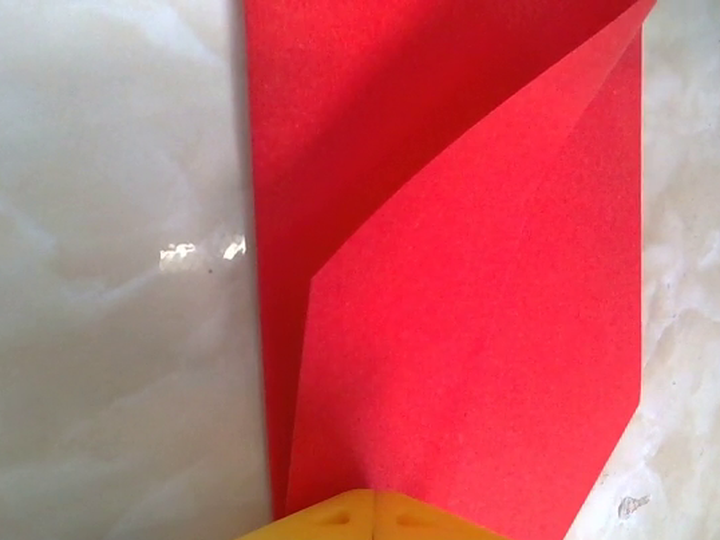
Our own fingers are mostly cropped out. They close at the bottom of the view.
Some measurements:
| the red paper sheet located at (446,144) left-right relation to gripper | right |
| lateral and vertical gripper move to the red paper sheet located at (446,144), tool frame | right 1.3 cm, up 6.0 cm |
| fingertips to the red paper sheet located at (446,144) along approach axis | 3.0 cm |
